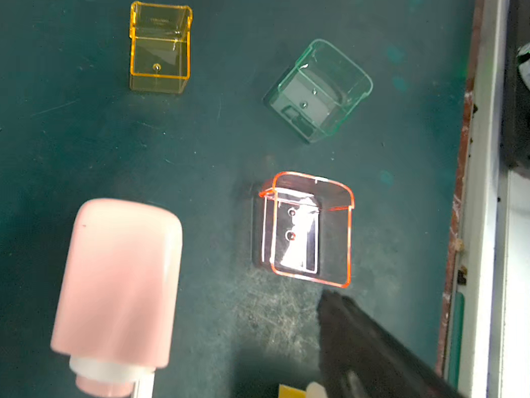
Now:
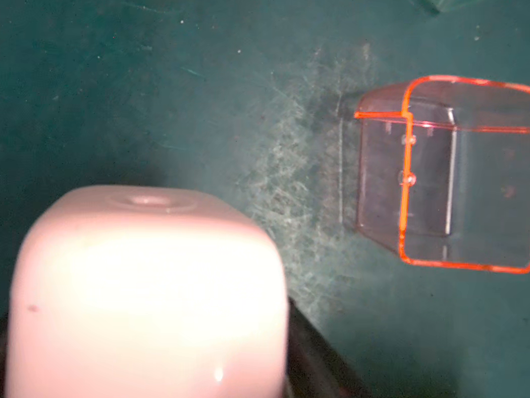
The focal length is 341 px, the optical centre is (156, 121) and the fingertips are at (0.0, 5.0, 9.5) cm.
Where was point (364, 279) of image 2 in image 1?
[265, 297]
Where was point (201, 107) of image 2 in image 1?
[172, 182]
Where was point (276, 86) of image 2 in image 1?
[215, 174]
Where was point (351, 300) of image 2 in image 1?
[257, 312]
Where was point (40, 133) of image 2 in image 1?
[79, 186]
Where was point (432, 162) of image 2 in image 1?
[306, 228]
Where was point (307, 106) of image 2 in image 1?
[233, 187]
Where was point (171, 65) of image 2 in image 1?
[157, 156]
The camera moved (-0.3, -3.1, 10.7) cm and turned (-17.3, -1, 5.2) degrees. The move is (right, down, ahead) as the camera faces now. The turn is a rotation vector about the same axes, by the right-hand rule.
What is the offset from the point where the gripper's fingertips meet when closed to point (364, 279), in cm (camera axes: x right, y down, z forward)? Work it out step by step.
Same point in image 1: (265, 297)
Lens distortion: small
With the camera's turn undone = (265, 297) rotated by (17.3, 1, -5.2) degrees = (271, 172)
Shift in y = 172 - 279 = -107 px
Pixels from centre = 172 - 121 = 51 px
Depth = (focal length · move down - pixels from centre · move ahead) / shift = (341 · (-3.1) - 51 · 10.7) / (-107) = (-1057.1 - 545.7) / (-107) = -1602.8 / (-107) = 15.0 cm
Right of the camera ≈ 9.2 cm
Down from the camera ≈ 6.5 cm
From the fingertips = (right, down, depth) - fingertips = (9.2, 6.5, 15.0) - (0.0, 5.0, 9.5) = (9.2, 1.5, 5.5) cm
If I closed now, would that point be between the fingertips? no
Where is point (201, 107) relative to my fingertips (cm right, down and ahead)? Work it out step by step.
Same point in image 1: (172, 182)
Lens distortion: small, but non-square pixels can throw off triangulation
Depth ≈ 14.2 cm
Right of the camera = (x - centre x) · depth / focal length = (201 - 156) · 14.2 / 341 = 1.9 cm
Down from the camera = (y - centre y) · depth / focal length = (107 - 121) · 14.2 / 341 = -0.6 cm
From the fingertips = (right, down, depth) - fingertips = (1.9, -0.6, 14.2) - (0.0, 5.0, 9.5) = (1.9, -5.6, 4.7) cm
If I closed now, would that point be between the fingertips? no
